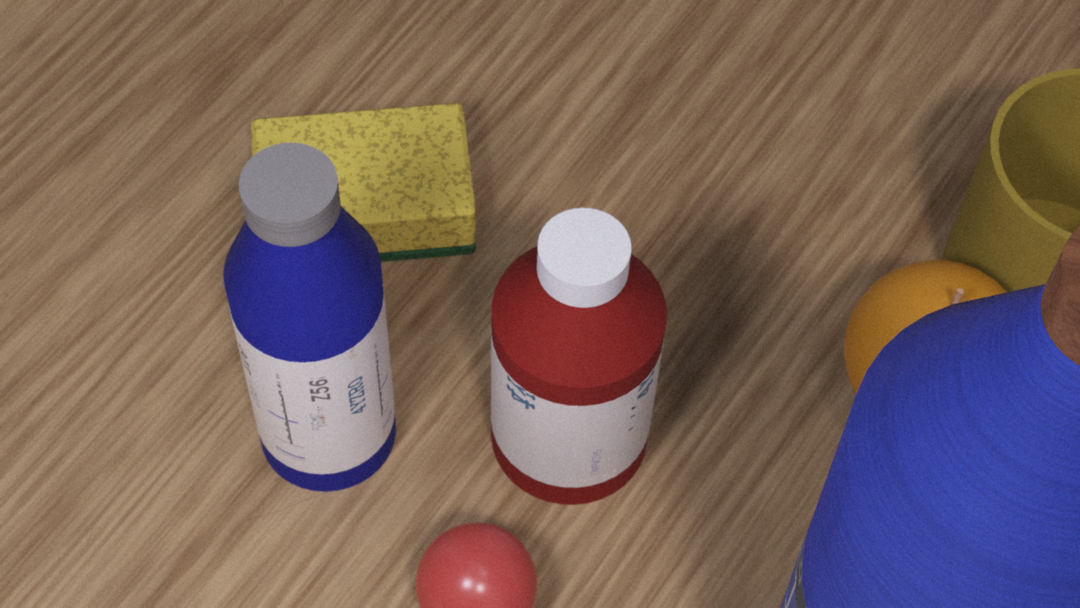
Query: At what distance from the camera does the bottle at x=310, y=322 appear, in centimetres? Answer in a sentence.
Result: The distance between the lens and the bottle at x=310, y=322 is 57.6 cm.
Query: At what distance from the camera does the spot at x=1048, y=137 appear, in centimetres? Answer in a sentence.
Result: The distance between the lens and the spot at x=1048, y=137 is 71.2 cm.
Query: At what distance from the camera does the sponge at x=394, y=173 appear, in centimetres? Answer in a sentence.
Result: The distance between the lens and the sponge at x=394, y=173 is 71.4 cm.
Query: At what distance from the camera does the ball at x=476, y=569 appear, in centimetres? Answer in a sentence.
Result: The distance between the lens and the ball at x=476, y=569 is 61.4 cm.
Query: At what distance from the camera does the spot at x=564, y=207 appear, in centimetres? Answer in a sentence.
Result: The distance between the lens and the spot at x=564, y=207 is 74.5 cm.
Query: At what distance from the camera does the spot at x=306, y=174 appear, in centimetres? Answer in a sentence.
Result: The distance between the lens and the spot at x=306, y=174 is 55.2 cm.
Query: Quick sanity check: the spot at x=1018, y=53 more than 200 cm out from the camera? Write 1 for yes and 0 for no.
Result: 0
